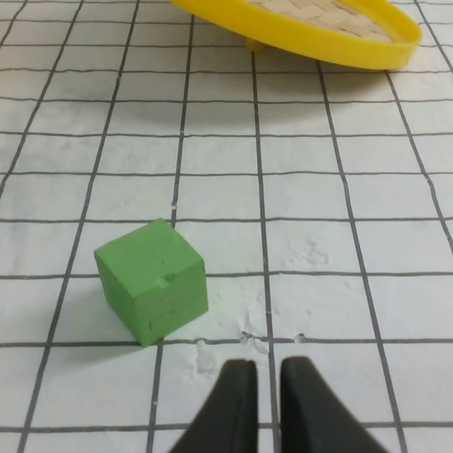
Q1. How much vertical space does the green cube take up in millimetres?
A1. 36 mm

